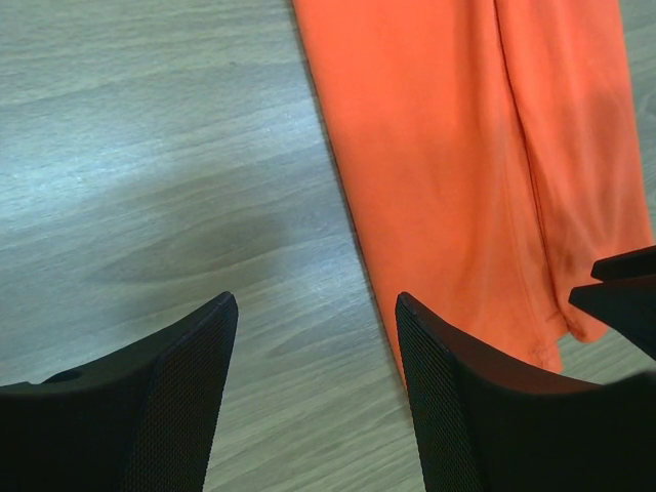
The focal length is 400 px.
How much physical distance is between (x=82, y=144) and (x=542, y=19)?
0.860ft

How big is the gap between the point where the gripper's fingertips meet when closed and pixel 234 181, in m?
0.084

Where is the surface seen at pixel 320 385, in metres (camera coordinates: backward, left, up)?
(-0.232, 0.006, -0.078)

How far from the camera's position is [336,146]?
21.2cm

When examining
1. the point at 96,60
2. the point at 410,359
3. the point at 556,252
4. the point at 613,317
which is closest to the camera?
the point at 410,359

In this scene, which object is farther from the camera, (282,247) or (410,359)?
(282,247)

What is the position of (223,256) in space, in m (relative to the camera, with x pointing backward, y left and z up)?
(-0.203, 0.054, -0.003)

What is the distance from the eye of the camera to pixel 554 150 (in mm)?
260

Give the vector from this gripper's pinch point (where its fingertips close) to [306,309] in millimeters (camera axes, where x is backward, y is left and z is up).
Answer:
(-73, 7, -13)

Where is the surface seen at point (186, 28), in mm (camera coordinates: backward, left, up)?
(-181, 66, 102)

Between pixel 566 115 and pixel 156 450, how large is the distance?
0.963 ft

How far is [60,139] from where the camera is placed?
0.172 m

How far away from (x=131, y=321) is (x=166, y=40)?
0.431ft

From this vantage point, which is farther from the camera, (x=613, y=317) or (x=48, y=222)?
(x=613, y=317)

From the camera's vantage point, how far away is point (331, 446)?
24.1 cm

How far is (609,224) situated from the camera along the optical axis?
293 mm

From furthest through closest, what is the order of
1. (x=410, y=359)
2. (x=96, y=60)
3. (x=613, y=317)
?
(x=613, y=317), (x=96, y=60), (x=410, y=359)

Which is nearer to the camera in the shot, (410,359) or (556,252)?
(410,359)

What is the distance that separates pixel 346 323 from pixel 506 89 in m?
0.172

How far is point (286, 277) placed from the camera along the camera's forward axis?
0.707 ft

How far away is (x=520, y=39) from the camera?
234mm

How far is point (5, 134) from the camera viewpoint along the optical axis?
6.49 inches

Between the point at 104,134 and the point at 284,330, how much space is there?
0.422 ft

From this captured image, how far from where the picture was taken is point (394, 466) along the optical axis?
0.850ft

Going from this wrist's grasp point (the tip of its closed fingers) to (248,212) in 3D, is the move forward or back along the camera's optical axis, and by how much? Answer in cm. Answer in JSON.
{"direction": "forward", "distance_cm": 5.4}

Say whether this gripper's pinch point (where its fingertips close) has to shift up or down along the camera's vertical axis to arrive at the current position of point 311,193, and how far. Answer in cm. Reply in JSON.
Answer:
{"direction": "up", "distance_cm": 4.9}

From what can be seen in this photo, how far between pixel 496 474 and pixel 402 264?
6.67 inches
